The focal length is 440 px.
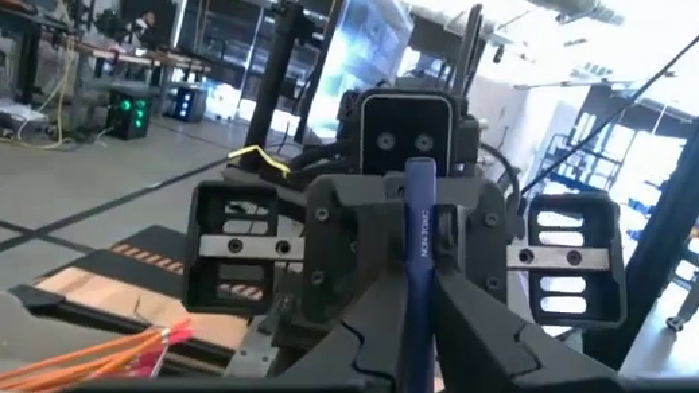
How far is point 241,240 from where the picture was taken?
18.6cm

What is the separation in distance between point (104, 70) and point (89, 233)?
2778 millimetres

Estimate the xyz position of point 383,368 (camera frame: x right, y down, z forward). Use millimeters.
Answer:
(5, 24, 60)

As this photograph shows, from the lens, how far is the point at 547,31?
4.643 metres

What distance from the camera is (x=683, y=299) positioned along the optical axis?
13.754 feet

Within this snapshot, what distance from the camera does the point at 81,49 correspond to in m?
4.102

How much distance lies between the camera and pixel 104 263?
7.829 feet

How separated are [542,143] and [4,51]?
5.201 m

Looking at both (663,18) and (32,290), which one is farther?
(663,18)

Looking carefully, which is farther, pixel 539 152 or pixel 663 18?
pixel 539 152

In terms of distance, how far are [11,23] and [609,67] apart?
5.477 meters

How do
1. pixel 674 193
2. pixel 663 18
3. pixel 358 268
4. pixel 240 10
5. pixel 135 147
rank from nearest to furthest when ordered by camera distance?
pixel 358 268 → pixel 674 193 → pixel 663 18 → pixel 135 147 → pixel 240 10

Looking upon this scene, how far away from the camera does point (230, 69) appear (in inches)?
213.83

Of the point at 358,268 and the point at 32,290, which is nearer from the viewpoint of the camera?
the point at 358,268

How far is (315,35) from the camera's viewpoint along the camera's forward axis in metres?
1.068

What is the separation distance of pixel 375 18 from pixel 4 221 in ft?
8.102

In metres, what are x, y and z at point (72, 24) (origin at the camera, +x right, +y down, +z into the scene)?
(-2.381, -1.476, 3.965)

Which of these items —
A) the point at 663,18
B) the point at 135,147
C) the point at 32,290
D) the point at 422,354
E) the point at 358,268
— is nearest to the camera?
the point at 422,354

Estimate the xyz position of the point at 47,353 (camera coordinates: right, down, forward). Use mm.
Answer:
(-337, 177, 503)

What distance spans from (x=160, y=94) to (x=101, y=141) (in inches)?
52.37

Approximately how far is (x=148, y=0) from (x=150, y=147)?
1650mm

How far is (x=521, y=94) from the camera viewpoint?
480.9 centimetres

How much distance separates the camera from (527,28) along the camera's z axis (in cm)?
469.7
